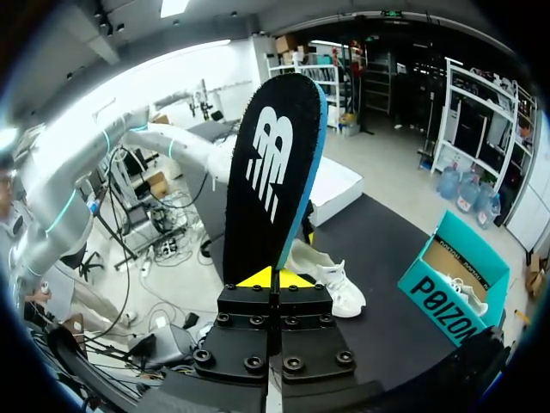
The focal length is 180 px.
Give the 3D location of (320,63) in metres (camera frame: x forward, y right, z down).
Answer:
(2.813, 0.877, -2.826)

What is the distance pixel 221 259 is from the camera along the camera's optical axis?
618mm

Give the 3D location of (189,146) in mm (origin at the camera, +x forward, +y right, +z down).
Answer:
(356, -192, -124)

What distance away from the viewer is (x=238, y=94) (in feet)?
12.959

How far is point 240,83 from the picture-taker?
149.79 inches

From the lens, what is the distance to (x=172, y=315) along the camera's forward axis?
1.111 meters

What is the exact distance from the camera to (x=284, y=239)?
0.105 meters

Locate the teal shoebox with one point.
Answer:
(451, 284)

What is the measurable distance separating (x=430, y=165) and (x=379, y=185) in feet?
3.953

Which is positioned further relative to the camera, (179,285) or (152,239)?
(152,239)

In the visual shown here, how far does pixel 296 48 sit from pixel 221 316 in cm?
520.0

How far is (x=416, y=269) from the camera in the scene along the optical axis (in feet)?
1.152

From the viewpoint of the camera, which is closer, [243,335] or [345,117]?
[243,335]

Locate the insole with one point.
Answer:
[271,172]

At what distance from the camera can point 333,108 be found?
328.3 centimetres

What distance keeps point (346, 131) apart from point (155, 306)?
3984 millimetres

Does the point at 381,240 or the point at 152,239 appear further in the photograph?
the point at 152,239

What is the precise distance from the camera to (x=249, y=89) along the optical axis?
4.055 meters

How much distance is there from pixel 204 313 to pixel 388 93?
20.940 feet
